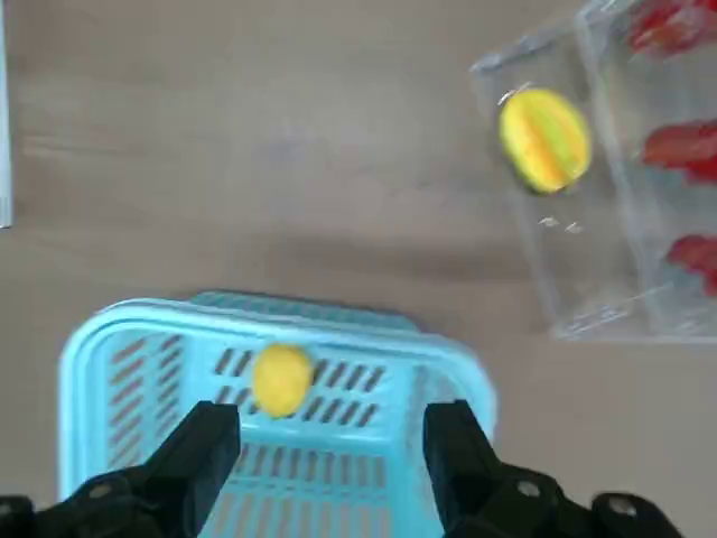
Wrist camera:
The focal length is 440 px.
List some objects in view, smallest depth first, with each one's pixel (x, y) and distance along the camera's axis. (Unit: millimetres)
1. red object: [691, 147]; 325 mm
2. red object: [695, 258]; 371 mm
3. red object: [682, 247]; 390 mm
4. yellow oval fruit: [546, 138]; 400 mm
5. yellow ball: [282, 373]; 449 mm
6. clear plastic container: [6, 173]; 455 mm
7. clear plastic container: [597, 248]; 483 mm
8. light blue plastic basket: [350, 463]; 492 mm

